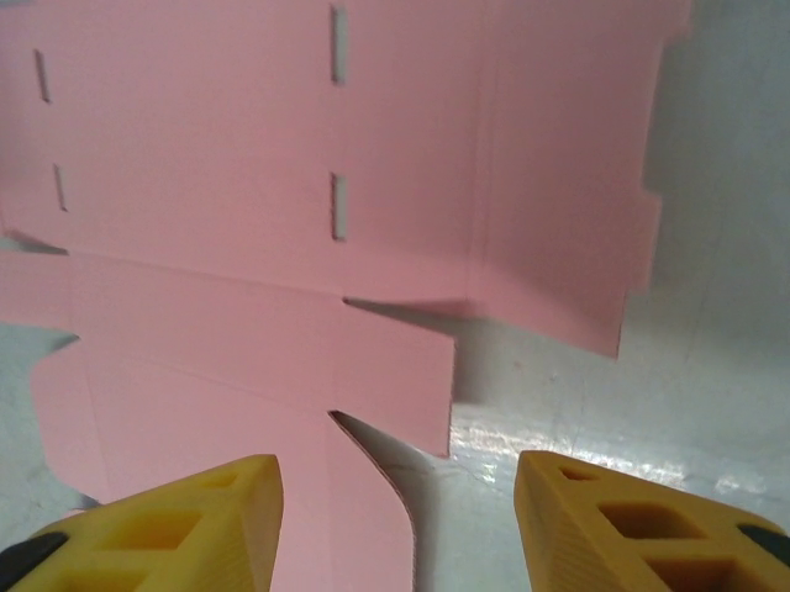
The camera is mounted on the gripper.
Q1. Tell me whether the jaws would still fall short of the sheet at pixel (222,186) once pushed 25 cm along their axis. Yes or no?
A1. No

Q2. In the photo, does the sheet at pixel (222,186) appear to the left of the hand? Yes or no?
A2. Yes

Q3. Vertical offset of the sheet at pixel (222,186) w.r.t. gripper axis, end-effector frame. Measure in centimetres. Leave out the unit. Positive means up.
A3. +3.2

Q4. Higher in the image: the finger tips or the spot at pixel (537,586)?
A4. The finger tips

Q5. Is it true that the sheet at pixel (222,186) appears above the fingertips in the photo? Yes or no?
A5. Yes

